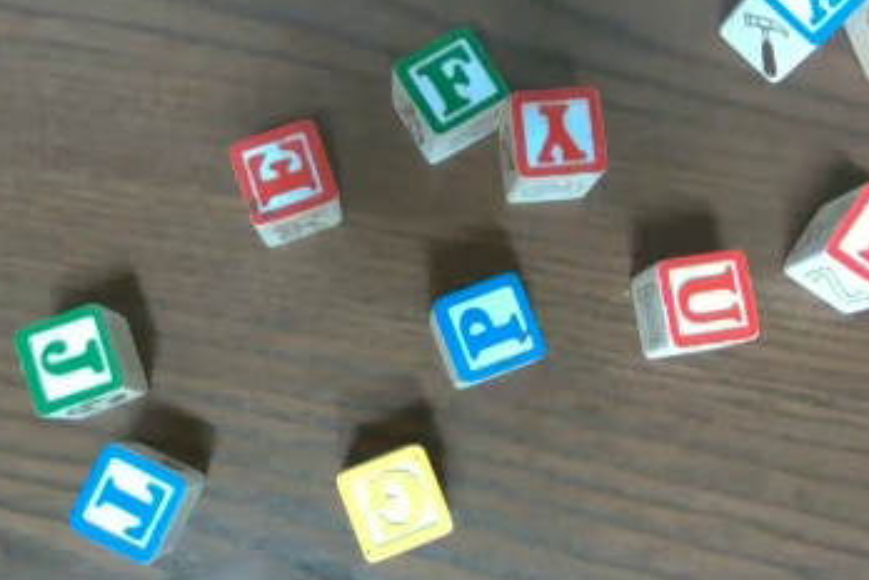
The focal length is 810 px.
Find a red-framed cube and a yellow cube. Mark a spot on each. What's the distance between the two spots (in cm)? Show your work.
Red-framed cube: pixel (278, 158), depth ~ 27.2 cm
Yellow cube: pixel (400, 518), depth ~ 26.1 cm
Offset across the image ~ 12.5 cm
Depth offset = 27.2 - 26.1 = 1.1 cm
Total distance = sqrt(offset across the image**2 + depth offset**2) = sqrt(12.5**2 + 1.1**2) = 12.5 cm
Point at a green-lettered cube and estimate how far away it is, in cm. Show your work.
Position in the image: (78, 346)
Edges: (28, 381), (134, 343)
Size in pixels = sqrt((134 - 28)**2 + (381 - 343)**2) = 113 px
Actual size ~ 3.6 cm
Distance from the camera = focal length * actual size / size in pixels = 810 * 3.6 / 113 = 25.8 cm
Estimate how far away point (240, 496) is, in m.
0.292
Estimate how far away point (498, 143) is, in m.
0.302
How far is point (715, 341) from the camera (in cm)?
26.6
